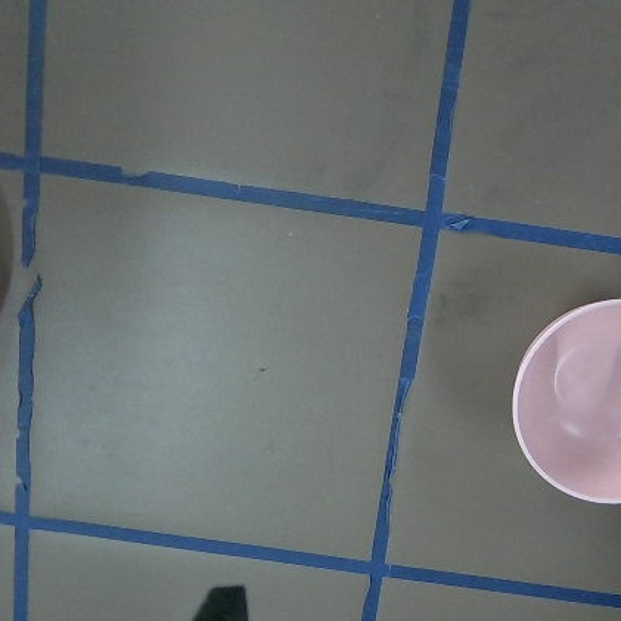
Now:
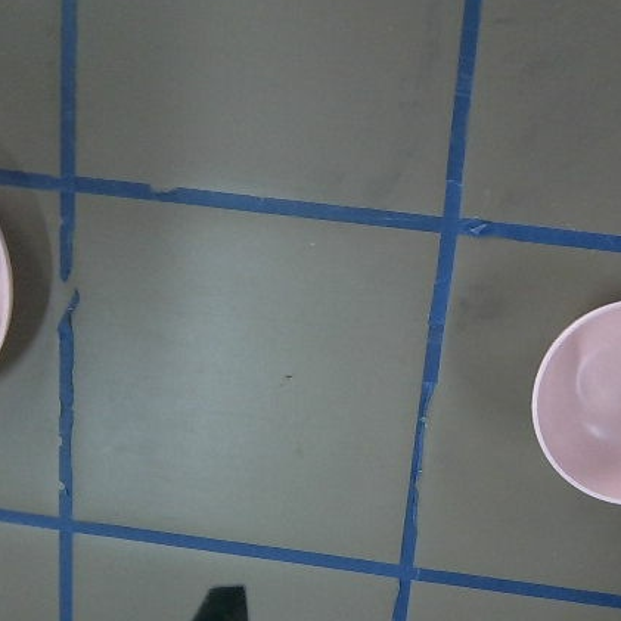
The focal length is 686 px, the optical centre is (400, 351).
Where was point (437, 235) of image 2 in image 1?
[419, 229]
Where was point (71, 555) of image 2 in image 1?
[27, 552]
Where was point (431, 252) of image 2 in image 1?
[412, 247]
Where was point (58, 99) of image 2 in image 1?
[23, 73]
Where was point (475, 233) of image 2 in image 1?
[457, 228]
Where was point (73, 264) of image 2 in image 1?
[35, 248]
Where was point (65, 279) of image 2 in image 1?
[27, 264]
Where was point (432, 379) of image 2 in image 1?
[410, 375]
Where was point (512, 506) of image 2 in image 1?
[487, 503]
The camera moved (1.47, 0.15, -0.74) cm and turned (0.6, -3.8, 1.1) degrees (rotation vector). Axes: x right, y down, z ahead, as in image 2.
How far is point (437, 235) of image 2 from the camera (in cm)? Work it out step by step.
Same point in image 1: (419, 229)
Lens distortion: small
With the camera's turn undone = (419, 229) rotated by (-0.6, 3.8, -1.1) degrees = (462, 235)
Disparity in x = 462 - 437 = 25 px
Pixels from centre = 462 - 400 = 62 px
Depth = (focal length * move right - pixels from centre * move ahead) / disparity = (686 * 1.47 - 62 * (-0.74)) / 25 = (1008.42 - (-45.88)) / 25 = 1054.3 / 25 = 42.2 cm
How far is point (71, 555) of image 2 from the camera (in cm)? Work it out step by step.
Same point in image 1: (27, 552)
Lens distortion: small
With the camera's turn undone = (27, 552) rotated by (-0.6, 3.8, -1.1) degrees = (87, 560)
Disparity in x = 87 - 71 = 16 px
Pixels from centre = 87 - 400 = -313 px
Depth = (focal length * move right - pixels from centre * move ahead) / disparity = (686 * 1.47 - (-313) * (-0.74)) / 16 = (1008.42 - 231.62) / 16 = 776.8 / 16 = 48.5 cm
